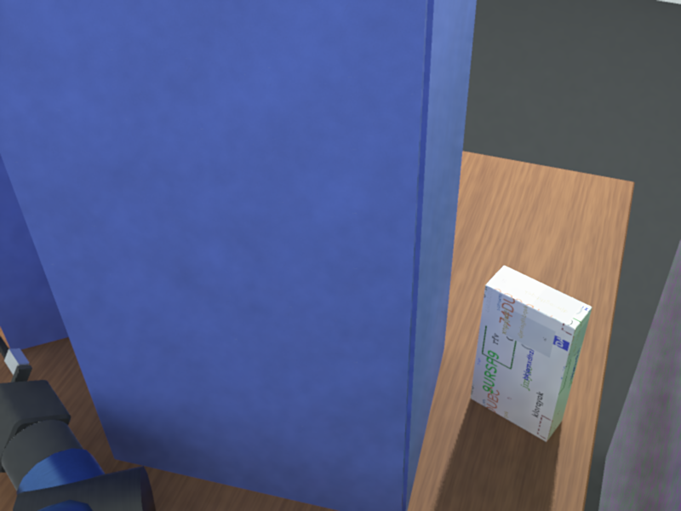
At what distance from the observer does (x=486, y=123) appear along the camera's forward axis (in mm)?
2526

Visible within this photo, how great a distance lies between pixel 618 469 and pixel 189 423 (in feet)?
2.892

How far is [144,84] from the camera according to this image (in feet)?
1.701

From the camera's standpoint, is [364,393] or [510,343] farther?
[510,343]

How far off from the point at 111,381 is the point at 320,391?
0.696 ft

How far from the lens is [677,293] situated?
1147 millimetres

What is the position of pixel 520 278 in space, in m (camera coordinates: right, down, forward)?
(0.176, 0.023, 0.793)

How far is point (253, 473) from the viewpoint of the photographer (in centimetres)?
80.6

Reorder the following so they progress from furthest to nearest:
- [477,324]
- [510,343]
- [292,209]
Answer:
1. [477,324]
2. [510,343]
3. [292,209]

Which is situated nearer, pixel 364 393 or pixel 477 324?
pixel 364 393

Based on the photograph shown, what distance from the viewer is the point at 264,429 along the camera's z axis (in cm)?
74.8

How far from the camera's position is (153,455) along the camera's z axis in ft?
2.736

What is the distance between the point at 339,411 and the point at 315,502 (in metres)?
0.162

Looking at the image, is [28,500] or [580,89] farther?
[580,89]

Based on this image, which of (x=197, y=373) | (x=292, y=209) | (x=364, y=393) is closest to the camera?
(x=292, y=209)

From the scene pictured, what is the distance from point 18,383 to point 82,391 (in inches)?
5.28

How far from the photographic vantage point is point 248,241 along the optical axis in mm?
589

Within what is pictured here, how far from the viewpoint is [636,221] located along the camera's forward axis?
2165mm

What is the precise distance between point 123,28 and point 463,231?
0.702m

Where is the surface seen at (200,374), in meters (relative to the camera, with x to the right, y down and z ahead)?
(-0.123, 0.105, 0.716)

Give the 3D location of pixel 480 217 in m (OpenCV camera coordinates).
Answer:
(0.196, -0.053, 1.139)

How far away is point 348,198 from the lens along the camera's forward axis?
1.762 ft

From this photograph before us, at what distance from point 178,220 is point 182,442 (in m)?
0.299
